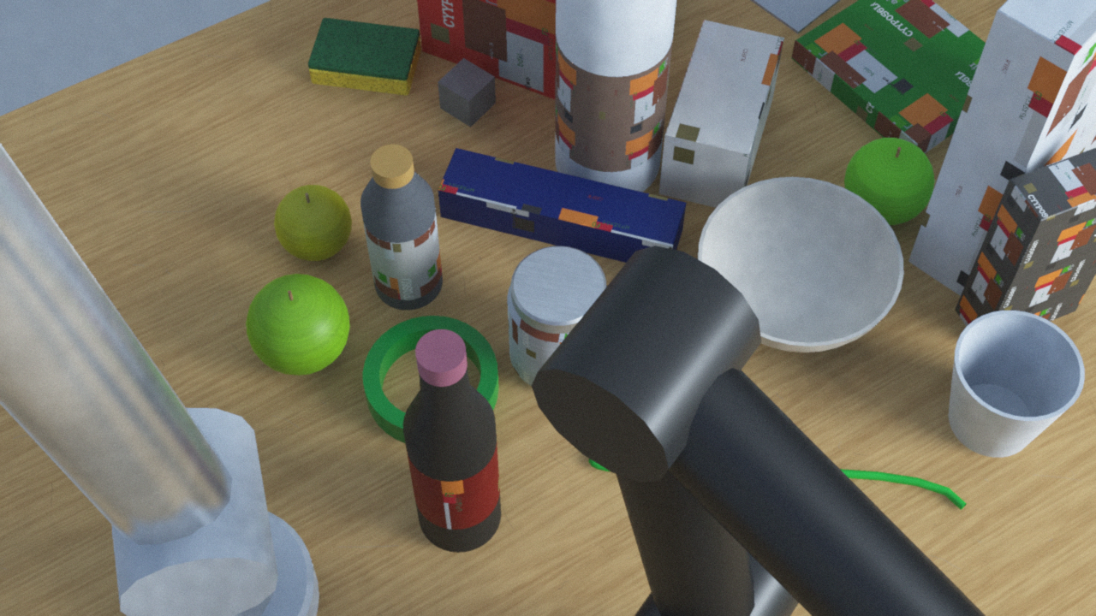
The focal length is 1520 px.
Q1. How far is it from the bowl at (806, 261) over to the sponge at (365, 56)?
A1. Around 413 millimetres

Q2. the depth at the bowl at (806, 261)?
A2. Around 1216 millimetres

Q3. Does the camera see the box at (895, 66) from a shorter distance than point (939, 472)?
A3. No

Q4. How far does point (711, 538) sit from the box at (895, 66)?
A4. Around 660 millimetres

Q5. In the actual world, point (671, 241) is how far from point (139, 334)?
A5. Around 420 millimetres

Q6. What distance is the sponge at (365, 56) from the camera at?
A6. Around 1304 millimetres

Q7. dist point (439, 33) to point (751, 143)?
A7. Around 300 millimetres

